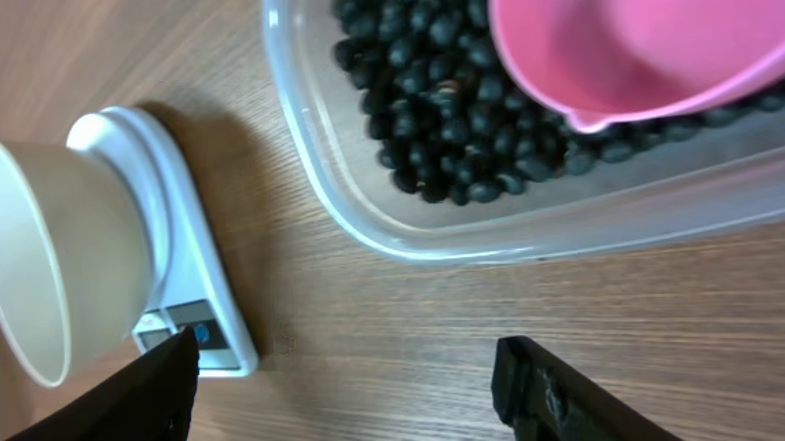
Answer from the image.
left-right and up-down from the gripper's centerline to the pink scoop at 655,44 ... right: 7.9 cm / up: 5.8 cm
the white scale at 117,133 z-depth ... 30.6 cm
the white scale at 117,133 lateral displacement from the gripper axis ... left: 16.4 cm
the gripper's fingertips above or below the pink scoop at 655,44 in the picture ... below
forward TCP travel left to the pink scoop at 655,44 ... 5.0 cm
